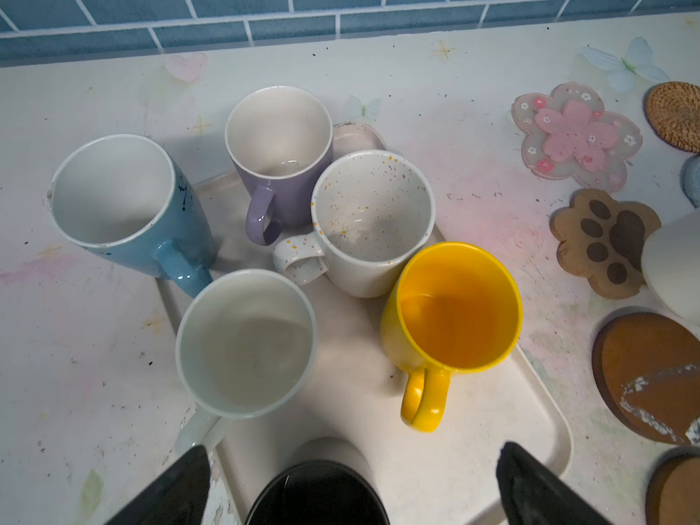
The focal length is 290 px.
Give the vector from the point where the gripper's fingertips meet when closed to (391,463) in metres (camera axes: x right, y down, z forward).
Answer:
(0.034, 0.105, 0.149)

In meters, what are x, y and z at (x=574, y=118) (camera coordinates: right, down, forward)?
(0.282, -0.168, 0.375)

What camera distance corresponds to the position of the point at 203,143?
0.348m

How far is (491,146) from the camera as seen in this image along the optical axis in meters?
0.357

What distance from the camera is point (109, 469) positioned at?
9.31 inches

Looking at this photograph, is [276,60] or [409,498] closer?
[409,498]

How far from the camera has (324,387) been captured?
0.260m

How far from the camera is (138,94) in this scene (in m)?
0.373

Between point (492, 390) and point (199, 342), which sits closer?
point (199, 342)

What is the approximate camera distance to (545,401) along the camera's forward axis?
0.254m

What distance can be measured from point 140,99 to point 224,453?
388 millimetres

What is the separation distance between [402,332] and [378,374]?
0.097 meters

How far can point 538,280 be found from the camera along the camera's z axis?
30.1cm

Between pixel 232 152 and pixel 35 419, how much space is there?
0.272 meters

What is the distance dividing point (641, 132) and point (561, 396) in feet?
1.096

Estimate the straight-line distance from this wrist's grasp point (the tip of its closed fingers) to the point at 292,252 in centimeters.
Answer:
13.8

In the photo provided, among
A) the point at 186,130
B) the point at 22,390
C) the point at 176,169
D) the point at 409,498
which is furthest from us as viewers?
the point at 186,130

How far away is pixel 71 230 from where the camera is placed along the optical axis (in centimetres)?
19.8

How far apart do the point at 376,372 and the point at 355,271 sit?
10.5 cm

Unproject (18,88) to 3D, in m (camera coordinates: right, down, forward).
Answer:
(-0.401, -0.198, 0.375)

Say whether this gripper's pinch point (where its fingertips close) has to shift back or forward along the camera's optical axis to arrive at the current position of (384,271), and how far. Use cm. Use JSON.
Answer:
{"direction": "forward", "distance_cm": 11.8}

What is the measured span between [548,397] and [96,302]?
16.76 inches

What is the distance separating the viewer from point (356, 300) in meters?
0.286

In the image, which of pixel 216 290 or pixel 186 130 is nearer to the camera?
pixel 216 290

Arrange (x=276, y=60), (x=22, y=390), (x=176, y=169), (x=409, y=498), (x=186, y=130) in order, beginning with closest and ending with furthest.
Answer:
(x=176, y=169)
(x=409, y=498)
(x=22, y=390)
(x=186, y=130)
(x=276, y=60)

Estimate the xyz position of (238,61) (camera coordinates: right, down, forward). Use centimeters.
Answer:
(-14.2, -23.8, 39.2)

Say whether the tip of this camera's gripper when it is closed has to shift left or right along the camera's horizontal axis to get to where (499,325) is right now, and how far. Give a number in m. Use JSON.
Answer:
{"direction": "right", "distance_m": 0.102}
